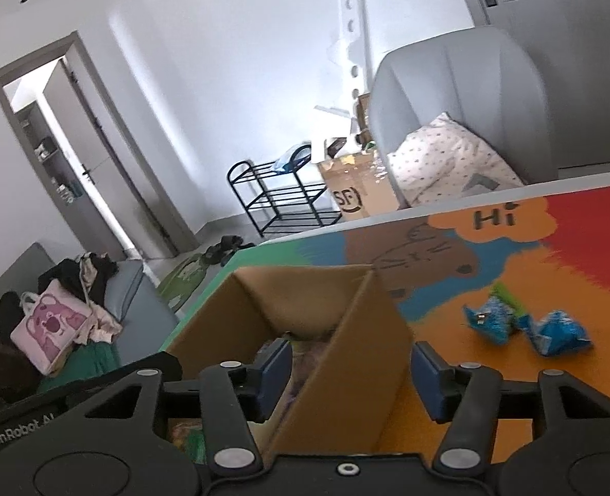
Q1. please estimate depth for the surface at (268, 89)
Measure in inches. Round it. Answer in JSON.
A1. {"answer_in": 82}

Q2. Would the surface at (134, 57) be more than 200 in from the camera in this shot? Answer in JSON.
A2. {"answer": false}

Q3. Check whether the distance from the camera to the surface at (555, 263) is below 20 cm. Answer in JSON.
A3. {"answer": false}

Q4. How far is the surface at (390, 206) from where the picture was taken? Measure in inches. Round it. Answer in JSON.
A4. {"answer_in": 72}

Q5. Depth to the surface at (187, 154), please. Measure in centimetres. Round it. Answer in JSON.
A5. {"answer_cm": 270}

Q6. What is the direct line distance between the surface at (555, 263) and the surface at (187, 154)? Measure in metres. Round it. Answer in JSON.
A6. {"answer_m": 2.74}

